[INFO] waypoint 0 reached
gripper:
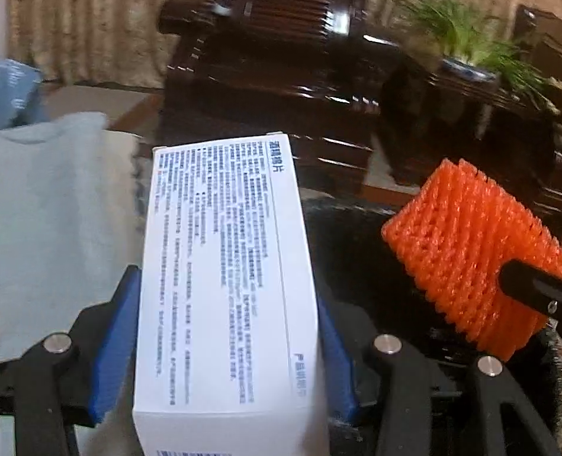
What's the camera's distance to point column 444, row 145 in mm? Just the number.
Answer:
1638
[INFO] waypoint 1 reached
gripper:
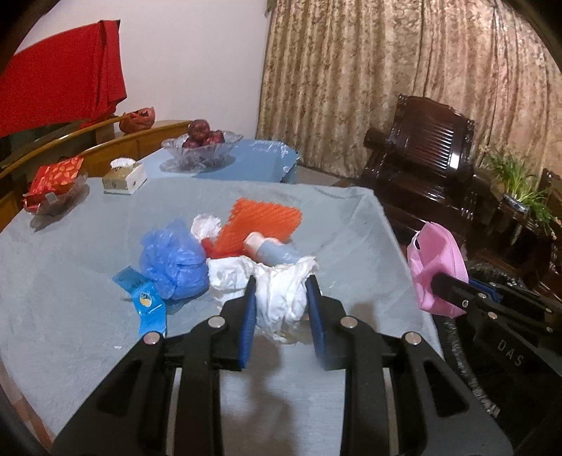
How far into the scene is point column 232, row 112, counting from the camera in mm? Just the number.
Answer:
2052
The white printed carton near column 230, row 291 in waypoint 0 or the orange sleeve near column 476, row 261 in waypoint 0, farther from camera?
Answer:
orange sleeve
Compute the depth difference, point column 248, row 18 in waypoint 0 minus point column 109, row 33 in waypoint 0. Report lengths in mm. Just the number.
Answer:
-272
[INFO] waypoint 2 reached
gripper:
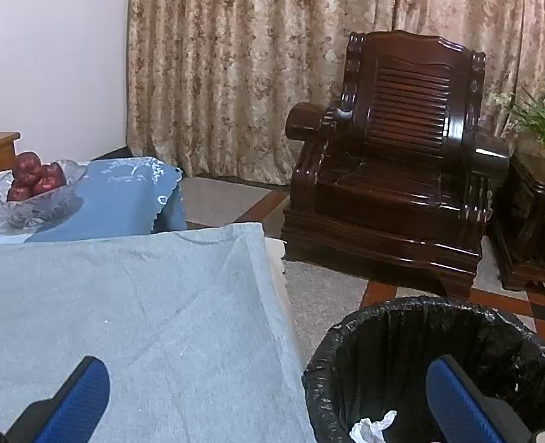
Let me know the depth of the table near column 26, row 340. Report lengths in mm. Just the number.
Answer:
436
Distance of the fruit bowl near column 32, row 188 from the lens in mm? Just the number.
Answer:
745
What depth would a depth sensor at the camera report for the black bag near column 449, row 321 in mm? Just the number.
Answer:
499
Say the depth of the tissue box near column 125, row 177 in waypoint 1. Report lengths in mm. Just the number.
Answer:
436
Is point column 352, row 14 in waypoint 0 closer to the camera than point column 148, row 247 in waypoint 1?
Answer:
No.
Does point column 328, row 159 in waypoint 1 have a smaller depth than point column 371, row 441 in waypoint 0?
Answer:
No.
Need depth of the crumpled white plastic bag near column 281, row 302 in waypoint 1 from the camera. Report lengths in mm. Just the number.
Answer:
113
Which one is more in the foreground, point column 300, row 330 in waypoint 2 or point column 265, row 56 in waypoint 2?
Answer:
point column 300, row 330 in waypoint 2
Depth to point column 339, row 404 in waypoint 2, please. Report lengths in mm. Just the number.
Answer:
423
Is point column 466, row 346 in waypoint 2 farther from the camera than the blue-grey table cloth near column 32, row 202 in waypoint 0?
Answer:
Yes.
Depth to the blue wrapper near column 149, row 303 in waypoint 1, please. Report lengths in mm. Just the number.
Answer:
205
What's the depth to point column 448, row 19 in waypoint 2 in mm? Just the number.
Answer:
1717
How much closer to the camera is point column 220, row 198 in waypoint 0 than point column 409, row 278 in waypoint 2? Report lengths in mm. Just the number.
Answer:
1410
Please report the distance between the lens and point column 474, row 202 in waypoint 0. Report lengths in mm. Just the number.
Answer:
175
